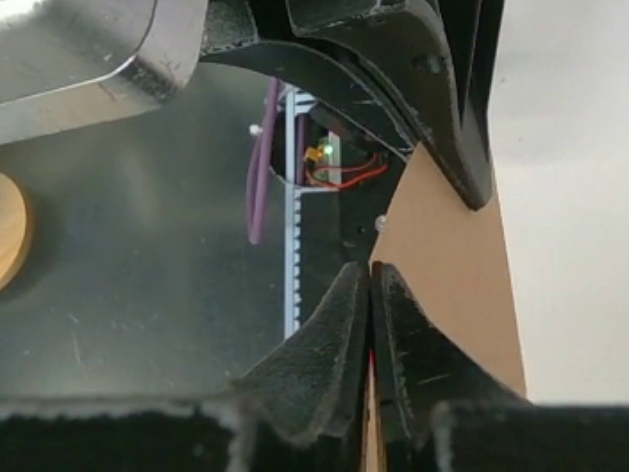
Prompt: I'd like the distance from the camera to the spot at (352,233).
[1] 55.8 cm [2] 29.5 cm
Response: [1]

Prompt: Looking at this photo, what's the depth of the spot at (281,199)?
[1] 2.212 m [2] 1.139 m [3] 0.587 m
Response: [3]

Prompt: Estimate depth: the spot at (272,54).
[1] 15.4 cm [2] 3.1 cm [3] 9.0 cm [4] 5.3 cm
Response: [1]

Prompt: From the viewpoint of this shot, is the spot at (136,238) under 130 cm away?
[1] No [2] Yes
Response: [2]

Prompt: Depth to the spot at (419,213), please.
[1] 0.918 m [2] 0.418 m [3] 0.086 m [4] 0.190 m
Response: [4]

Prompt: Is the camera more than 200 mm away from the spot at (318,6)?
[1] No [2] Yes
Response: [1]

